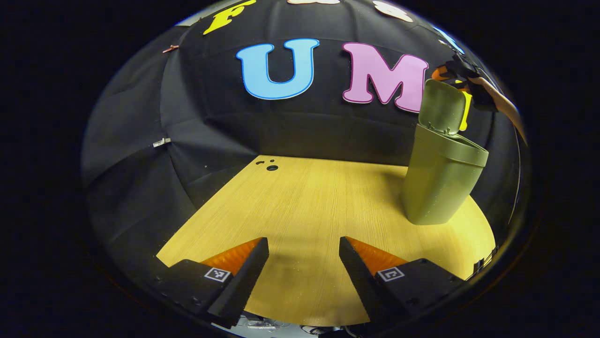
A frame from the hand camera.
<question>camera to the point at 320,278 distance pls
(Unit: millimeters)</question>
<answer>244</answer>
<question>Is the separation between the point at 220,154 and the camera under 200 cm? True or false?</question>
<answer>True</answer>
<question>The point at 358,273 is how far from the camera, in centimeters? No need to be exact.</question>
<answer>9</answer>
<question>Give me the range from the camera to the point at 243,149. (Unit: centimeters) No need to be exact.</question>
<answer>73</answer>
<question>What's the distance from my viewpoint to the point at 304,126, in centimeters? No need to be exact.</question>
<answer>59</answer>
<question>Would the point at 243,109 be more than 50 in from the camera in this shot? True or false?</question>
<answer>False</answer>
